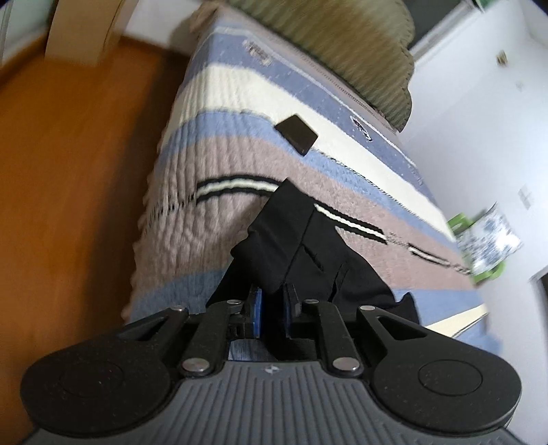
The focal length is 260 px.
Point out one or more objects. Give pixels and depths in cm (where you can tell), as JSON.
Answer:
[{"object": "black pants", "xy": [301, 253]}, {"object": "flowered cushion", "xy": [493, 240]}, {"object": "striped blanket", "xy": [219, 212], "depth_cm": 26.3}, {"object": "wooden floor", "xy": [69, 171], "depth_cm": 63.0}, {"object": "ribbed olive headboard", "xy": [343, 48], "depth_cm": 137.1}, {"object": "small flat black rectangle", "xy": [296, 134], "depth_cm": 47.5}]

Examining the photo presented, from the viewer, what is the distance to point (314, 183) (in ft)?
1.344

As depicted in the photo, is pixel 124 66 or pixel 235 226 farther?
pixel 124 66

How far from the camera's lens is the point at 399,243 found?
0.545 m

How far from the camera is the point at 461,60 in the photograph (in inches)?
56.34

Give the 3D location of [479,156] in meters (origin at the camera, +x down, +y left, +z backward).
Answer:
(-0.621, -1.810, -1.629)

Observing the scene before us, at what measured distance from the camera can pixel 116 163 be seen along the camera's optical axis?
2.525 feet

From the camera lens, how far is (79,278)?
52.9 cm

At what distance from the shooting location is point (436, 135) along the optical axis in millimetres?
2001

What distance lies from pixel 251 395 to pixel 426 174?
2533mm

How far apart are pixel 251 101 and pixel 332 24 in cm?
136.7

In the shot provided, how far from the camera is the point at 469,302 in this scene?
2.628ft

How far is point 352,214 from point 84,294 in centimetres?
66.2

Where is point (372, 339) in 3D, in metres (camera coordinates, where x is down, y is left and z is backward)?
(0.036, -0.033, -0.073)

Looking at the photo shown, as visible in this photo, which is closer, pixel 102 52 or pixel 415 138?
pixel 102 52

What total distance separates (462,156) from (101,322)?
2.629 meters

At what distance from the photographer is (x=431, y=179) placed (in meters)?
2.003

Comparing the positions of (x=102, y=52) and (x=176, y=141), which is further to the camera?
(x=102, y=52)
